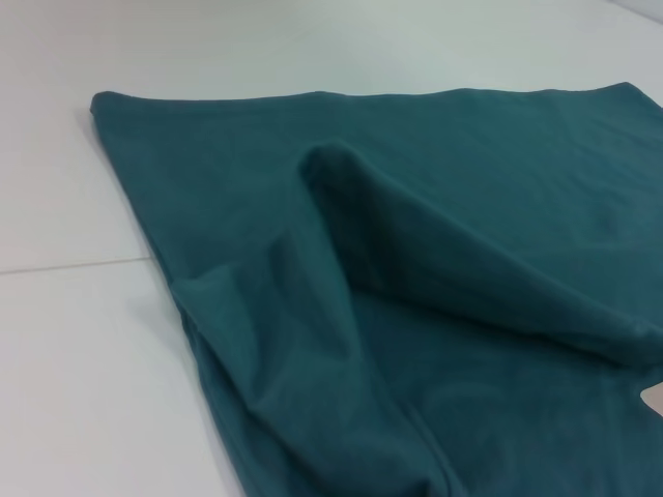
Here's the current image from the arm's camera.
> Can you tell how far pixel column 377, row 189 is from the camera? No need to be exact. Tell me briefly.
I'd say 291 millimetres.
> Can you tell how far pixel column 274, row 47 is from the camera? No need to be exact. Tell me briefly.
I'd say 606 millimetres.
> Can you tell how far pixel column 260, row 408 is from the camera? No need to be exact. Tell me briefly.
I'd say 248 millimetres.
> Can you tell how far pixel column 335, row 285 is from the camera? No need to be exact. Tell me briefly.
I'd say 304 millimetres.
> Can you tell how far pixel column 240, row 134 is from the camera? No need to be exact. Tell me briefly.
I'd say 439 millimetres.
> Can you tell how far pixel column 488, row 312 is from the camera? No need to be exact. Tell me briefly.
I'd say 308 millimetres.
